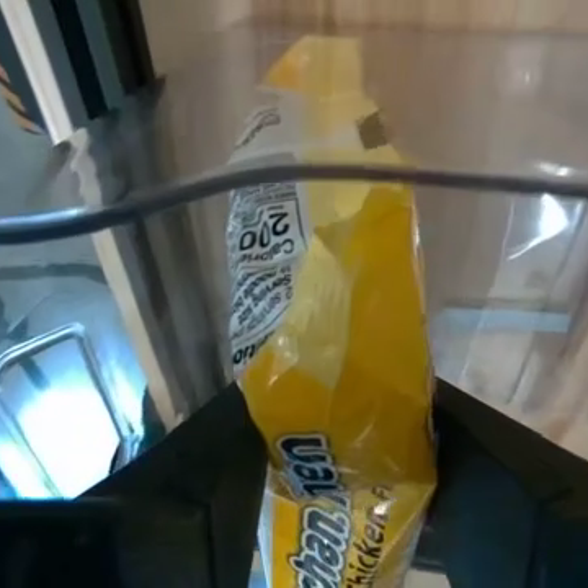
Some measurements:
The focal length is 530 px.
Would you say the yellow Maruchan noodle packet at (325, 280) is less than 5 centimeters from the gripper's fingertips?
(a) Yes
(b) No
(a)
